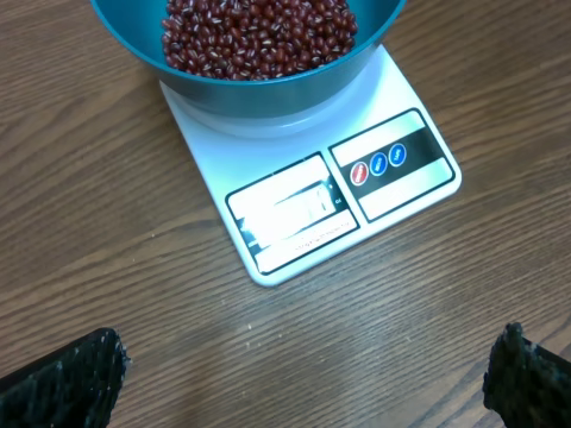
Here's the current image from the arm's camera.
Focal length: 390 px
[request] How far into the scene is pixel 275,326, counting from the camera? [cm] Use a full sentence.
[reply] Seen from the camera, pixel 275,326 lies at a depth of 24.0 centimeters.
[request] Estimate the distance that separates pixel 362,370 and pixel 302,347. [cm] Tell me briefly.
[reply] Straight-line distance, pixel 362,370 to pixel 302,347: 3.8 centimeters.
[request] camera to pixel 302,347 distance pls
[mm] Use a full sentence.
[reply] In this image, the depth of pixel 302,347 is roughly 236 millimeters.
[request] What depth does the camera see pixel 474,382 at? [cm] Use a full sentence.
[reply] The distance between the lens and pixel 474,382 is 22.4 centimeters.
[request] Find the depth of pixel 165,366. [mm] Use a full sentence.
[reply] Measured from the camera, pixel 165,366 is 238 millimeters away.
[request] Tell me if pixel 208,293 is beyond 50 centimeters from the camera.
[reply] Nope.
